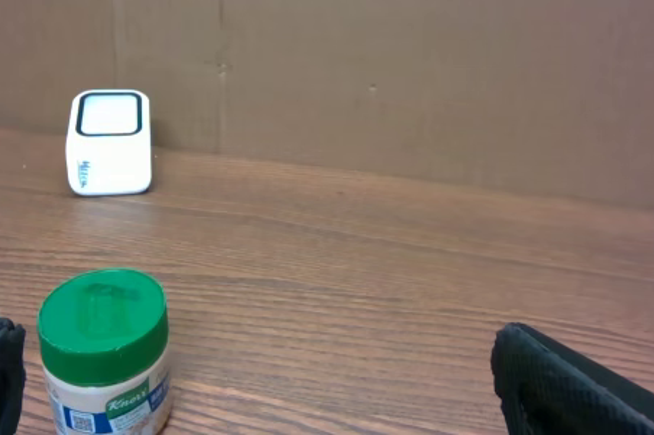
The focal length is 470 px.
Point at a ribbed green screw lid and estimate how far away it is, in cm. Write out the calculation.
Pixel: (104, 309)
Edges: (40, 333), (166, 322)
Size in pixels = √((166 − 40)² + (333 − 322)²) = 126 px
Real size ≈ 6.1 cm
Depth = focal length × real size ÷ size in pixels = 470 × 6.1 ÷ 126 = 22.8 cm
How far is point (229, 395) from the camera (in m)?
0.302
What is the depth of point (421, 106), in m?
0.585
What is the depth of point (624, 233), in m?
0.528
